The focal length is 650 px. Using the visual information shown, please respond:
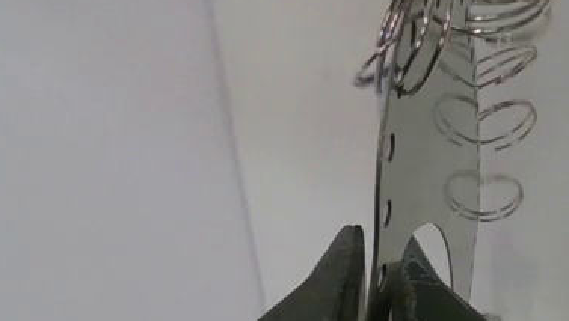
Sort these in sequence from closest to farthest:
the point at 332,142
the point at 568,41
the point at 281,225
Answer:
the point at 568,41, the point at 332,142, the point at 281,225

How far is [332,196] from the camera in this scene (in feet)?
1.579

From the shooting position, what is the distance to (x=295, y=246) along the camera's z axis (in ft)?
1.862

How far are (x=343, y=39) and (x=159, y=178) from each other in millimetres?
244

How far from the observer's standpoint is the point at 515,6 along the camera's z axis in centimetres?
27.7

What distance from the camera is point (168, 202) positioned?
0.596 m

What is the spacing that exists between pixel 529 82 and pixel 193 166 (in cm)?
37.1

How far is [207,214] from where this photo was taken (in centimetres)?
61.5

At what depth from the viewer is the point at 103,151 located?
56.2cm

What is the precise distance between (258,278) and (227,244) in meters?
0.052

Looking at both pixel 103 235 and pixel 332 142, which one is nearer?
pixel 332 142

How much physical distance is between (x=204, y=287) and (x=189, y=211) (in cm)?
7.7

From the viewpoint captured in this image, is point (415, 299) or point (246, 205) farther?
point (246, 205)

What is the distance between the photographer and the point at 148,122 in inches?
22.62

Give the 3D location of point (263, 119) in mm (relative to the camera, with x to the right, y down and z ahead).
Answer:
(-16, -34, 557)

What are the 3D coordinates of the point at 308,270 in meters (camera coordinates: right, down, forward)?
(0.022, 0.094, 0.556)

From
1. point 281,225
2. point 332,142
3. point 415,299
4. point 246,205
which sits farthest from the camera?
point 246,205

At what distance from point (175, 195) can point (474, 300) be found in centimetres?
31.5

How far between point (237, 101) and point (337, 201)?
6.42 inches

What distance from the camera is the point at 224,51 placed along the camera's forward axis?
591mm

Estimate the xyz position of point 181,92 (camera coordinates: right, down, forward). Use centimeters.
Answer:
(-8.6, -5.9, 58.2)

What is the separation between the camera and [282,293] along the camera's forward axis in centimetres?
62.0
